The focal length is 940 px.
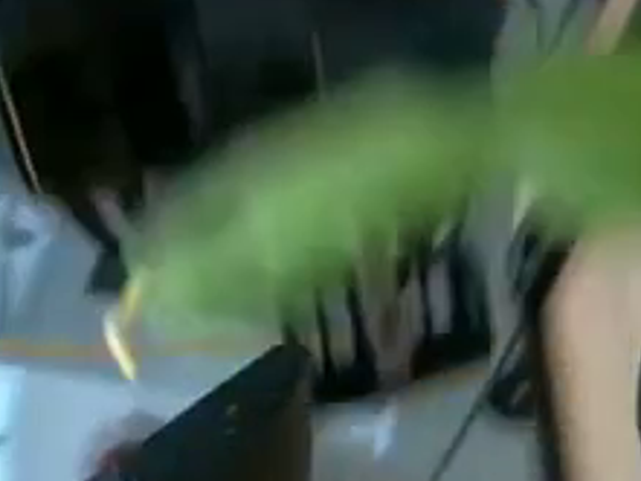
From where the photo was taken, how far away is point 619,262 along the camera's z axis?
696mm

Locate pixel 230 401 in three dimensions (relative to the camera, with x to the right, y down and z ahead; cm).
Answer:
(-0.8, 1.5, 8.8)

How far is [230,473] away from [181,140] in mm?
179

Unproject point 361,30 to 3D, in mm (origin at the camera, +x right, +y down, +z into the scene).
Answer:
(9, -43, 192)

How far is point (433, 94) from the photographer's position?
0.557 feet

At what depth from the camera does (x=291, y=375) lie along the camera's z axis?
9.1cm

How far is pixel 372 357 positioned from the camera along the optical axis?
0.255 metres

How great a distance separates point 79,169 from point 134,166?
0.014 meters

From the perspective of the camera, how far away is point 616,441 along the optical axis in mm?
638

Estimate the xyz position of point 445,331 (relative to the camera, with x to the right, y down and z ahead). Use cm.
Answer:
(3.5, 2.5, 25.9)

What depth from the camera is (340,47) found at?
0.192 metres

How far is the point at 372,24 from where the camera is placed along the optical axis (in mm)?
193

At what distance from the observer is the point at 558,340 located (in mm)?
783

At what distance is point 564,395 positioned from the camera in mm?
744

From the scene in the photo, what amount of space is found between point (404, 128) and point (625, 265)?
0.558m
